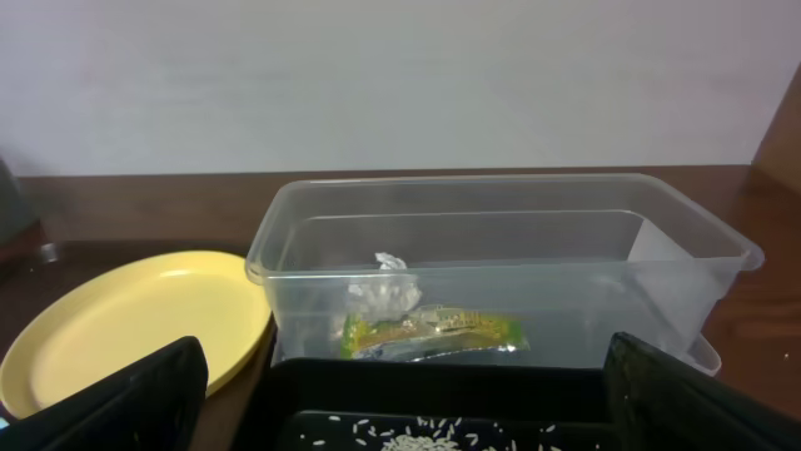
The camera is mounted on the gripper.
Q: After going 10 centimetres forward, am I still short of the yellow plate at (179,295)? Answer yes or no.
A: yes
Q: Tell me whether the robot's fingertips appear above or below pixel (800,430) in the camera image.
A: above
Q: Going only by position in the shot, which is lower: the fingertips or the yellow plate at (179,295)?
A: the fingertips
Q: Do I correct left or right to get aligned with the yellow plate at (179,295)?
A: left
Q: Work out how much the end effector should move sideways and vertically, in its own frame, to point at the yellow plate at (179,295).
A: 20.0 centimetres to the left; 14.1 centimetres down
